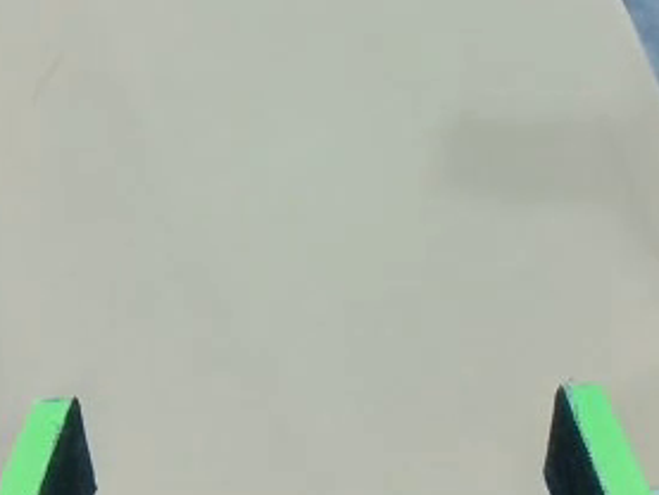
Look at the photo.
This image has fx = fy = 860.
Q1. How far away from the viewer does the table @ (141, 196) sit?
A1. The distance between the lens and the table @ (141, 196) is 0.405 m.

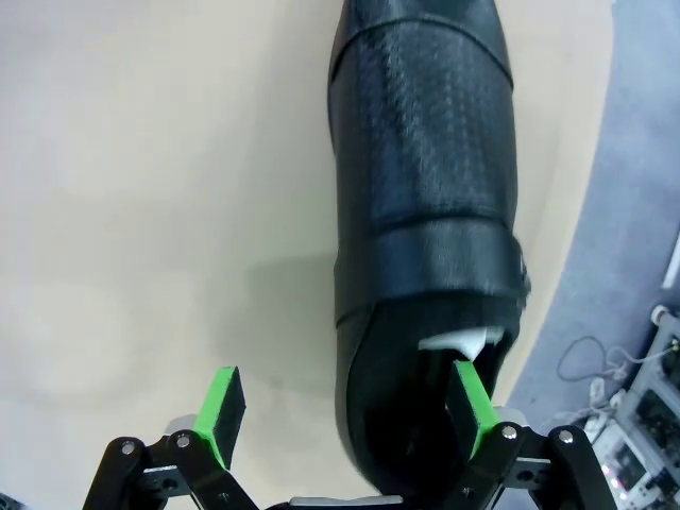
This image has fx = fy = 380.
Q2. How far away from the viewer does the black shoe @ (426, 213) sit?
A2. The distance between the lens and the black shoe @ (426, 213) is 0.125 m.

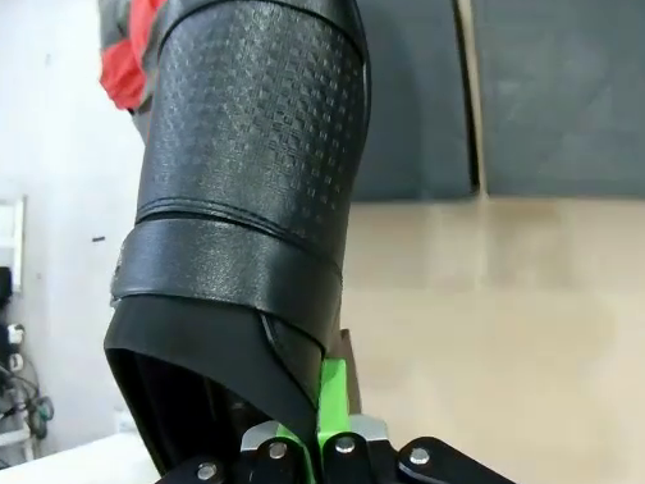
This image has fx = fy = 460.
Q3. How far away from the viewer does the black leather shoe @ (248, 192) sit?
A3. The distance between the lens and the black leather shoe @ (248, 192) is 0.121 m.

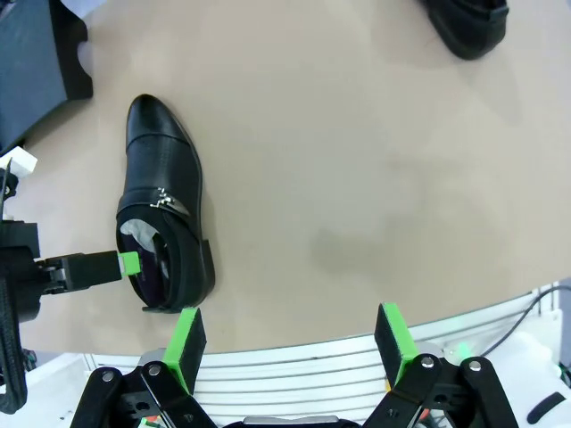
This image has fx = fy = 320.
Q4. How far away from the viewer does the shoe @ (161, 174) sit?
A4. The distance between the lens and the shoe @ (161, 174) is 0.334 m.

